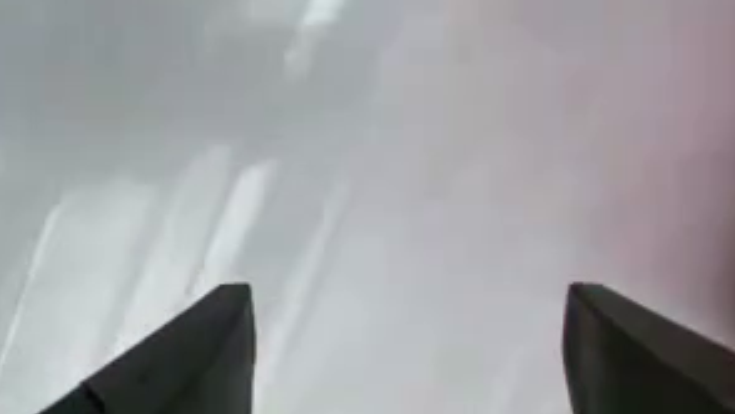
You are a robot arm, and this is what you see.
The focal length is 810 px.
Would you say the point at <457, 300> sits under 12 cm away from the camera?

nope

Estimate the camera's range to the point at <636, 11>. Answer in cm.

Somewhere near 21.2 cm.

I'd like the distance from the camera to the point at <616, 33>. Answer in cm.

Looks like 21.2 cm.

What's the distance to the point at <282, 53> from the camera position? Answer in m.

The point at <282, 53> sits about 0.187 m away.

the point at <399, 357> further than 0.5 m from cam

nope

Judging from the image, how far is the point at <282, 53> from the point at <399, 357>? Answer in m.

Roughly 0.086 m.

